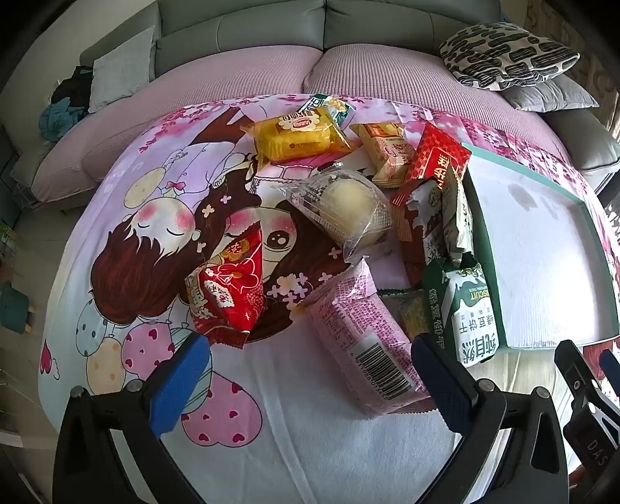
Prompt: What is the distance between the spot at pixel x=312, y=413 and the spot at pixel x=136, y=262, measured point to point, in m? Roughly is fine.
Response: The distance is about 0.21 metres.

Prompt: Locate a red packet with one point.
Response: x=229, y=294

Prompt: Which is nearest the camera out of the spot at pixel x=189, y=220 and the spot at pixel x=254, y=283?
Response: The spot at pixel x=254, y=283 is in front.

Prompt: Who is nearer to the camera, the yellow cake packet at x=302, y=133 or the spot at pixel x=457, y=255?
Response: Looks like the spot at pixel x=457, y=255.

Prompt: Give a pixel on a pink barcode packet, and its distance along the optical axis in m.
Response: x=364, y=341, 0.12 metres

